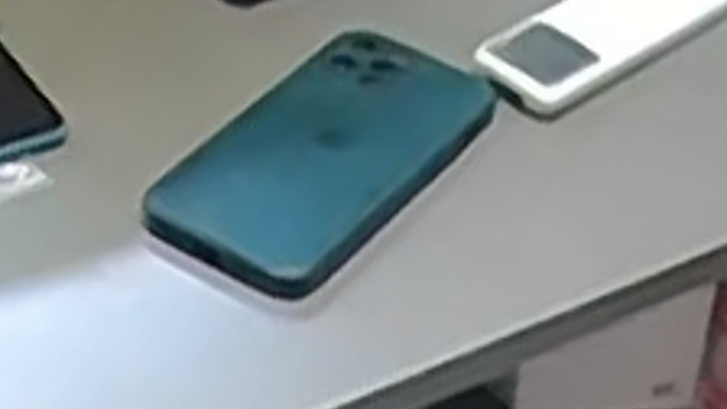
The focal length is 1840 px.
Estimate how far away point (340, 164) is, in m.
0.69
